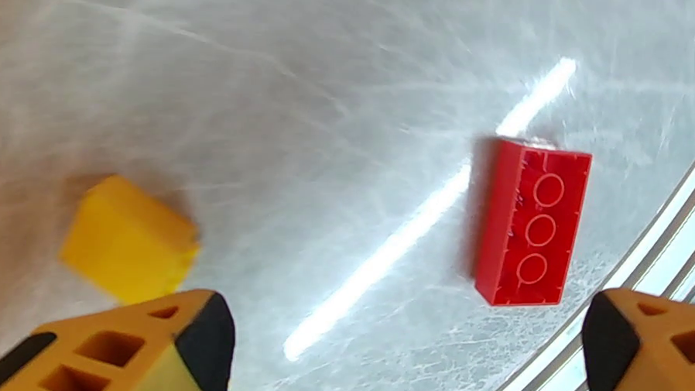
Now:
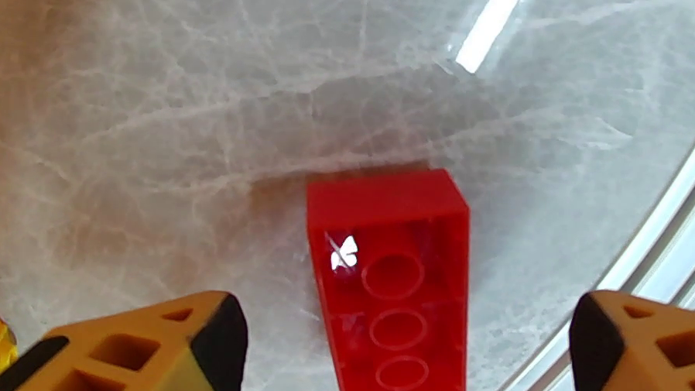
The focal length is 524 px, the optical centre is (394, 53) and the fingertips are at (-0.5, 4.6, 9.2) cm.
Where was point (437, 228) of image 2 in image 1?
[576, 164]
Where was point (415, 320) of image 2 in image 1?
[551, 225]
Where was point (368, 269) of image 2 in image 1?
[538, 183]
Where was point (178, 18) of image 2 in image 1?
[454, 34]
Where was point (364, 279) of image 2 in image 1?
[535, 190]
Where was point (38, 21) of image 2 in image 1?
[361, 6]
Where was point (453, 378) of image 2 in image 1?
[557, 279]
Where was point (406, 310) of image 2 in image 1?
[548, 216]
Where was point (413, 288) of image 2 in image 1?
[556, 200]
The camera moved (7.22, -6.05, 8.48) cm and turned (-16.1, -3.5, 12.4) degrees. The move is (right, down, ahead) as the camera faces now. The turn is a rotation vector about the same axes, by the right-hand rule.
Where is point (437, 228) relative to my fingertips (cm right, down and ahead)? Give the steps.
Match in image 1: (576, 164)
Lens distortion: small
With the camera's turn undone = (576, 164) rotated by (16.1, 3.5, -12.4) degrees = (615, -29)
Parallax in y = -29 - 228 = -257 px
Pixels from centre = -29 - 53 = -82 px
Depth = (focal length × move down - pixels from centre × move ahead) / parallax = (524 × (-6.05) - (-82) × 8.48) / (-257) = (-3170.2 - (-695.36)) / (-257) = -2474.84 / (-257) = 9.6 cm
Right of the camera ≈ 0.8 cm
Down from the camera ≈ 3.4 cm
Offset = (right, down, depth) - fingertips = (0.8, 3.4, 9.6) - (-0.5, 4.6, 9.2) = (1.3, -1.2, 0.4) cm
Is that point where the fingertips would close? maybe
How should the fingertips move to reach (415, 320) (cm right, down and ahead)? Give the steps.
Match in image 1: (551, 225)
Lens distortion: small
With the camera's turn undone = (551, 225) rotated by (16.1, 3.5, -12.4) degrees = (596, 35)
Parallax in y = 35 - 320 = -285 px
Pixels from centre = 35 - 53 = -18 px
Depth = (focal length × move down - pixels from centre × move ahead) / parallax = (524 × (-6.05) - (-18) × 8.48) / (-285) = (-3170.2 - (-152.64)) / (-285) = -3017.56 / (-285) = 10.6 cm
Right of the camera ≈ 0.5 cm
Down from the camera ≈ 6.0 cm
Offset = (right, down, depth) - fingertips = (0.5, 6.0, 10.6) - (-0.5, 4.6, 9.2) = (1.0, 1.4, 1.4) cm
Is that point where the fingertips would close? no
